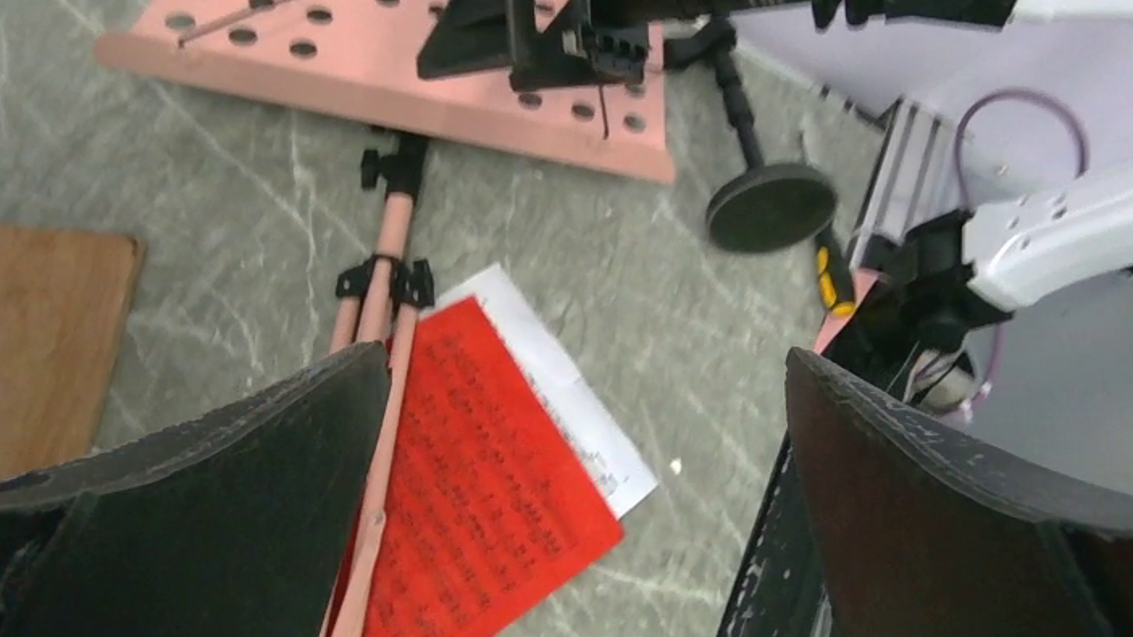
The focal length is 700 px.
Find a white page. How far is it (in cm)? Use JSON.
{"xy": [620, 473], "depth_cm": 50.8}
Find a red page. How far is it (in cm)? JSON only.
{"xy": [501, 524], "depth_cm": 47.2}
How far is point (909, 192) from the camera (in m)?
0.708
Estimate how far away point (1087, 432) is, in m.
0.646
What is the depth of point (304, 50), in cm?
52.1
